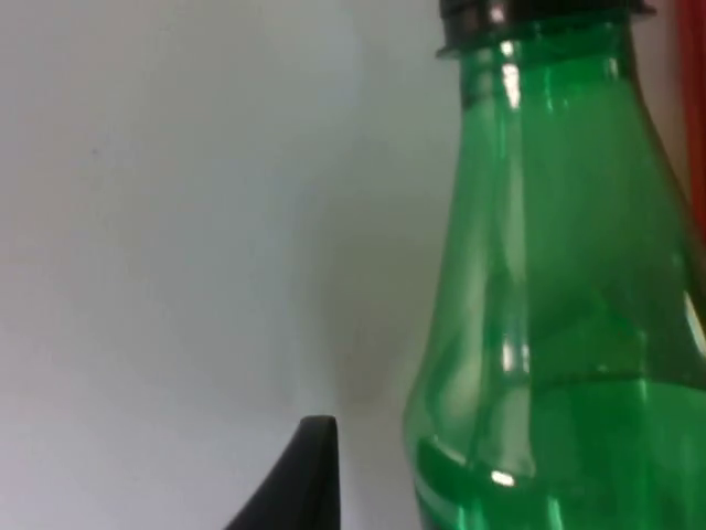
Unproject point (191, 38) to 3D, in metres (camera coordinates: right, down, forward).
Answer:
(-0.031, -0.045, 0.129)

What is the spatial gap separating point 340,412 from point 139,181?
6.3cm

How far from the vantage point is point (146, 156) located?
13.1 centimetres

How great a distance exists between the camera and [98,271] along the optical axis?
0.439ft

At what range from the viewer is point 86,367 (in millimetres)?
137

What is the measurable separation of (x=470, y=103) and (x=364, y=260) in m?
0.04

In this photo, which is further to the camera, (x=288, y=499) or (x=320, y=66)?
(x=320, y=66)

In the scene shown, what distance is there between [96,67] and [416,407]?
9.4 centimetres

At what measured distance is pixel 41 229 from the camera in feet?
0.43

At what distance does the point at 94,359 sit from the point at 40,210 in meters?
0.03

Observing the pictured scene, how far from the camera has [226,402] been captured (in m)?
0.14

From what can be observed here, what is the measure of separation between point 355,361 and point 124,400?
0.05 m

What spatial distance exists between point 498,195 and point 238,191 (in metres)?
0.05

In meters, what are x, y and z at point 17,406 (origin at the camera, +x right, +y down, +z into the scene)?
(-0.068, 0.026, 0.136)

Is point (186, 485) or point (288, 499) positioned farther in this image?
point (186, 485)

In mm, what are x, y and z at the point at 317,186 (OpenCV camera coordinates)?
(-8, -18, 137)

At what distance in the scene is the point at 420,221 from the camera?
0.14m

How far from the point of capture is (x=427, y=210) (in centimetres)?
14.2

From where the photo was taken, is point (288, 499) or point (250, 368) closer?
point (288, 499)

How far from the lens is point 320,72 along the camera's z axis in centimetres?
13.4

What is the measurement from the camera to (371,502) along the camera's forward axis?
0.497ft
